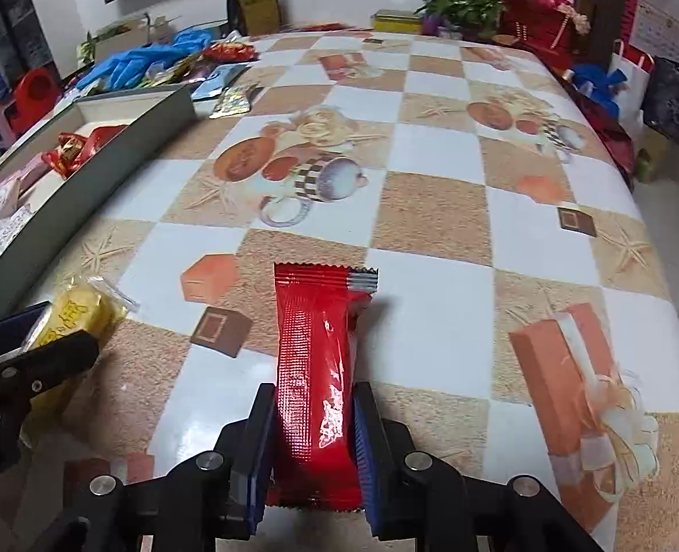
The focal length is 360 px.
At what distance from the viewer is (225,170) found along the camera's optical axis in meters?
0.22

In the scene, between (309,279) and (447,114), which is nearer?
(309,279)

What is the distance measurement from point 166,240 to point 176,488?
0.499ft

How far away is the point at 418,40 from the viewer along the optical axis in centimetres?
40.5

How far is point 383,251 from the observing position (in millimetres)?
169

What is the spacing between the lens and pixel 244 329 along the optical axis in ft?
0.48

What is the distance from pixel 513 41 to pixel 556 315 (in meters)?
0.88

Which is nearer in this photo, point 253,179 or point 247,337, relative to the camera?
point 247,337

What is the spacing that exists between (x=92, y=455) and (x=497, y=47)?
1.966 ft

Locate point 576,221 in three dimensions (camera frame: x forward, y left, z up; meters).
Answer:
(0.178, -0.142, 0.035)

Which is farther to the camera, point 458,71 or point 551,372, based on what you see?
point 458,71

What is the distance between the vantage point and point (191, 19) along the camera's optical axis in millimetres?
1401

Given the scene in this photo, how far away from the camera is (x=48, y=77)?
54.76 inches

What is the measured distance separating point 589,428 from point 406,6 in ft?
5.33

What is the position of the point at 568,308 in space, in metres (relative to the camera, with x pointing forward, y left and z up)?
(0.143, -0.109, -0.013)

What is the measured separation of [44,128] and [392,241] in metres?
0.41

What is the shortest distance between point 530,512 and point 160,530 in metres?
0.07

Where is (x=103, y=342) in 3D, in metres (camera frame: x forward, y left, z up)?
(0.143, 0.114, -0.030)

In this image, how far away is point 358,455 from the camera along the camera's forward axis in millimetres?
89

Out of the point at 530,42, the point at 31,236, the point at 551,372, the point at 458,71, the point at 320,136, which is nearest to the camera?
the point at 551,372

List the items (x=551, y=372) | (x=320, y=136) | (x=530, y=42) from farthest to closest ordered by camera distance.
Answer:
(x=530, y=42)
(x=320, y=136)
(x=551, y=372)

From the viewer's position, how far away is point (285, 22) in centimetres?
135.7

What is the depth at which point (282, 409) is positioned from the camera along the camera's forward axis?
103 millimetres
